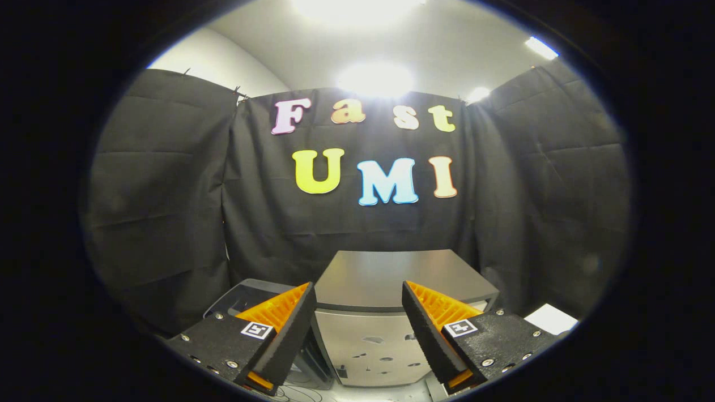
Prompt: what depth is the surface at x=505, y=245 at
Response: 75.0 centimeters, roughly.

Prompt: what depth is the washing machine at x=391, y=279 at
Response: 37.0 centimeters, roughly.

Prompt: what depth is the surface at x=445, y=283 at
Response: 32.5 centimeters, roughly.

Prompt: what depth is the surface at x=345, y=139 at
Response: 115.0 centimeters, roughly.

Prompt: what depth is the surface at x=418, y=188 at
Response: 107.4 centimeters, roughly.

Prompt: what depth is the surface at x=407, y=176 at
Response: 108.2 centimeters, roughly.

